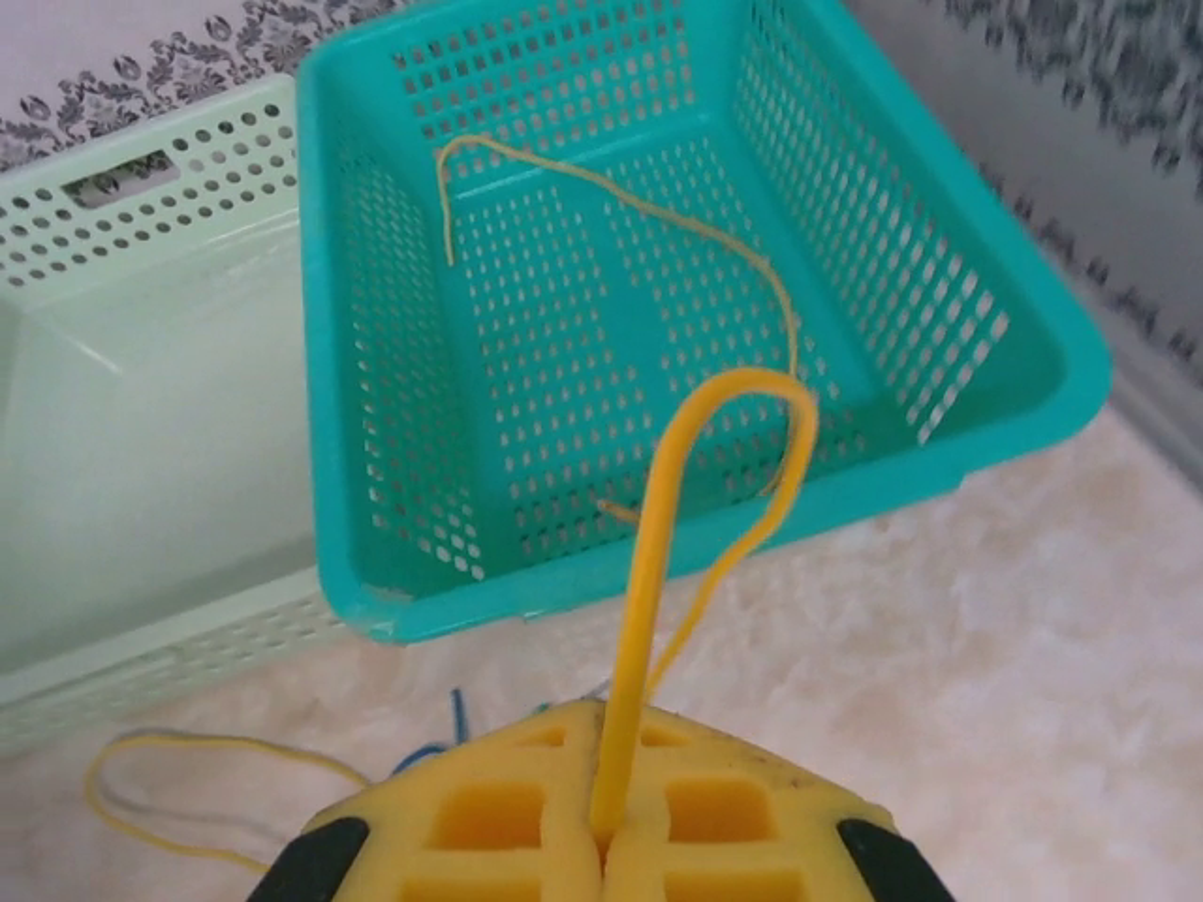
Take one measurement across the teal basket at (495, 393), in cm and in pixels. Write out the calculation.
Real size: about 26.2 cm
Edge pixels: (309, 344), (998, 203)
Apparent size = sqrt((998 - 309)^2 + (344 - 203)^2) = 703 px
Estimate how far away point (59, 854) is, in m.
0.319
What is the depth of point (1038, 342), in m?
0.239
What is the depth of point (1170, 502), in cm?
30.4
